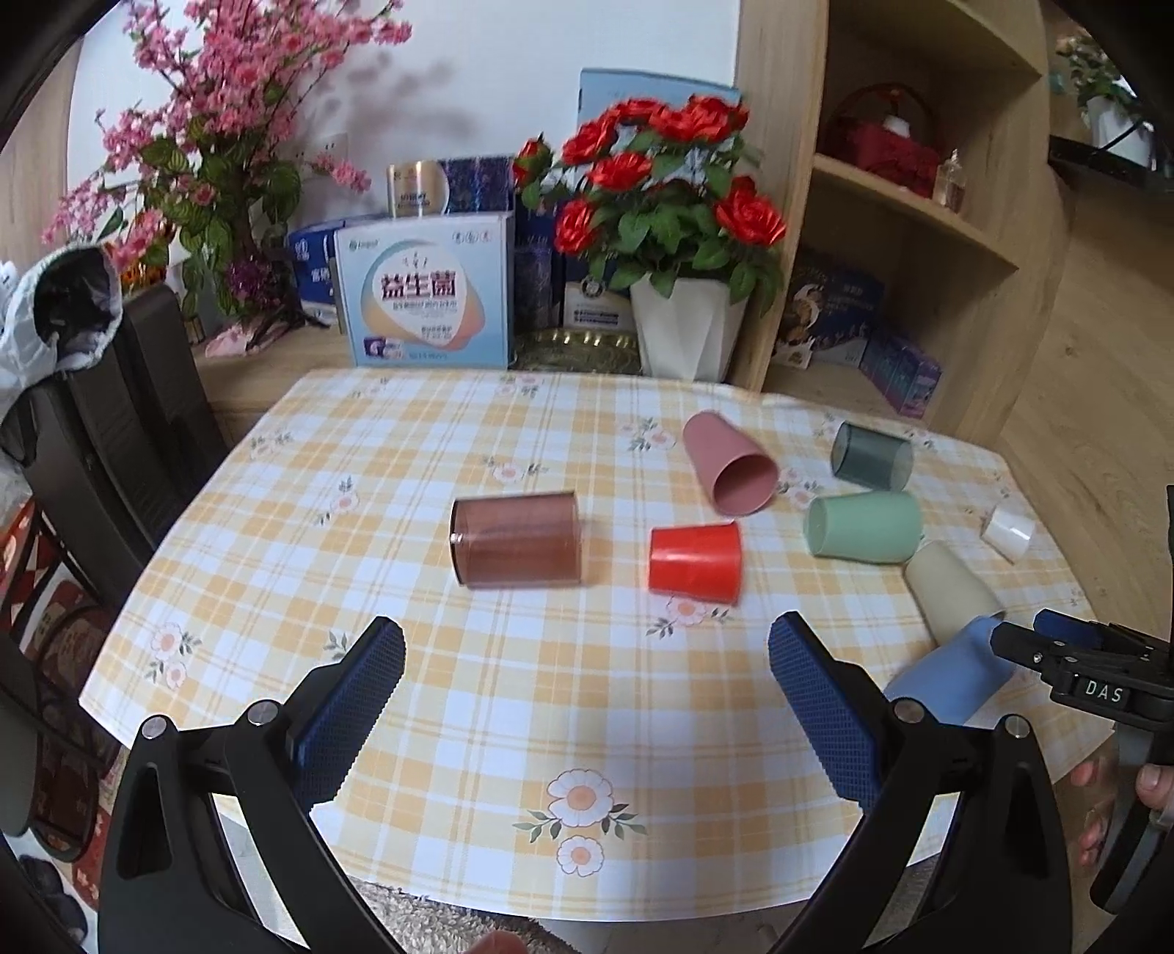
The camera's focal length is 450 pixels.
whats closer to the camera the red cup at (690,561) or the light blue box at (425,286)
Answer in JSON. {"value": "red cup"}
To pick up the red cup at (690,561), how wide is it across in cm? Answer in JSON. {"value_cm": 6.7}
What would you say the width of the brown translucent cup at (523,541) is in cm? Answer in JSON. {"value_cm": 9.1}
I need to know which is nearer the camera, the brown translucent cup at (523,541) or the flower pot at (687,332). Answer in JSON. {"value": "brown translucent cup"}
